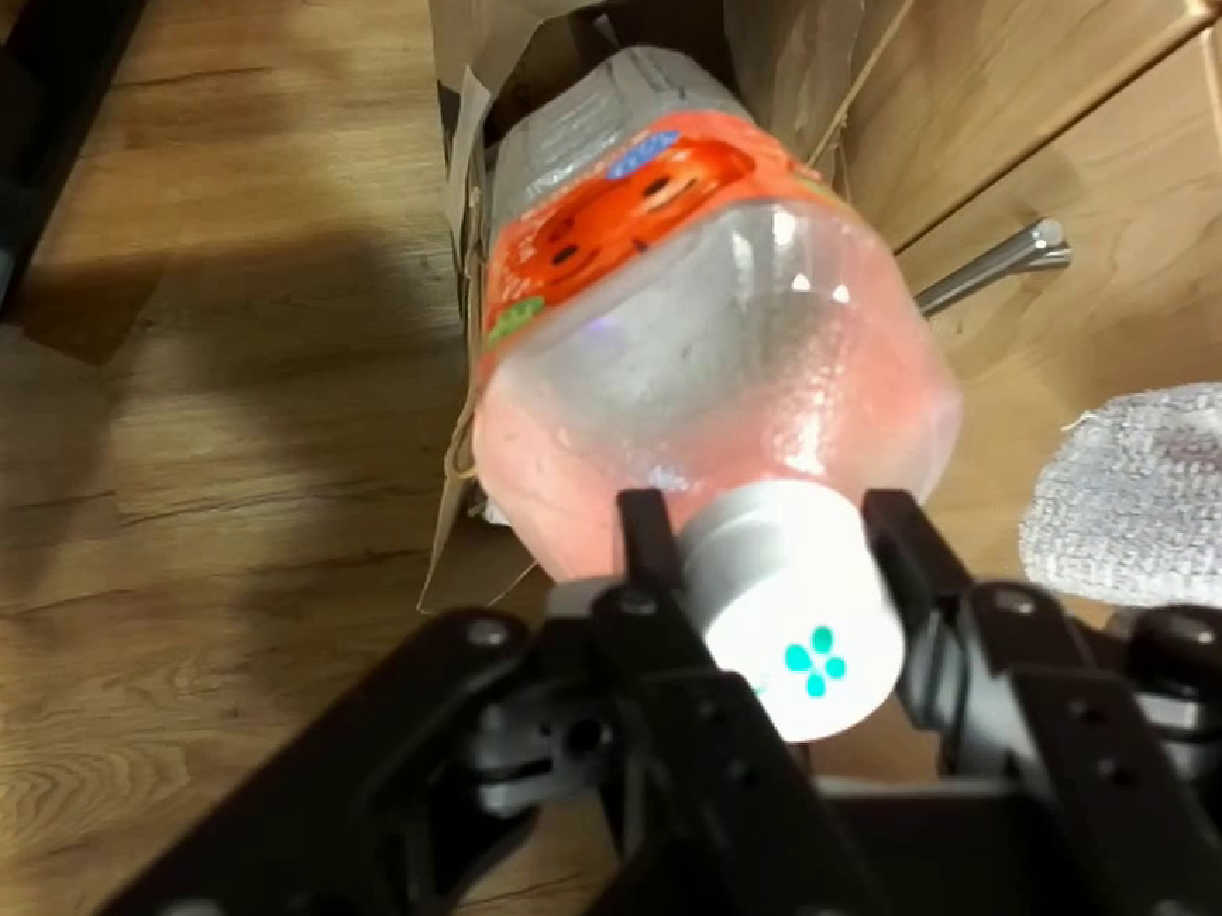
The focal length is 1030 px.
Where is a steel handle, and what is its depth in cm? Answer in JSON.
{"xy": [1033, 251], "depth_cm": 36.5}
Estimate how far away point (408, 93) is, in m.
0.971
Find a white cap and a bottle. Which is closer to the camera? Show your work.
White cap: pixel (788, 603), depth: about 14.7 cm
Bottle: pixel (713, 368), depth: about 18.3 cm
Comparison: 14.7 < 18.3
Answer: white cap
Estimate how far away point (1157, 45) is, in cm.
32.7
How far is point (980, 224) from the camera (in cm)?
45.5
